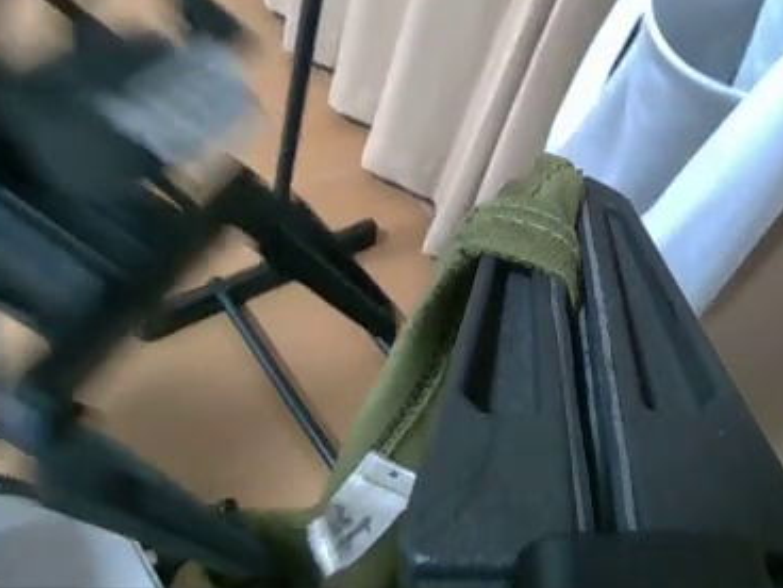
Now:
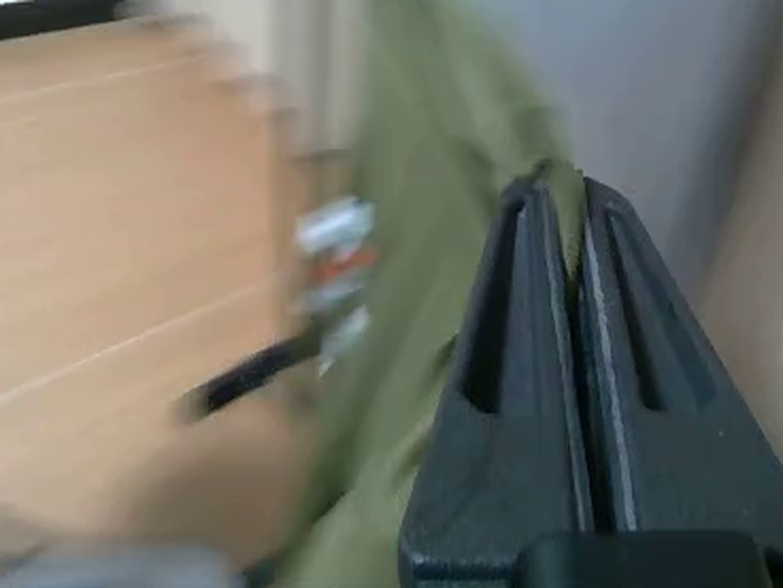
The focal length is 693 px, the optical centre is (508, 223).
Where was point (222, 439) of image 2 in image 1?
[163, 367]
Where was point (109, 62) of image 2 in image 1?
out of view
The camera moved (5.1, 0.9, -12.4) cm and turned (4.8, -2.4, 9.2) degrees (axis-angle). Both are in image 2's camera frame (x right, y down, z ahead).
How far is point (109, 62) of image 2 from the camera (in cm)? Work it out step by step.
In image 1: out of view, so can't triangulate
Depth by eye ≈ 161.5 cm
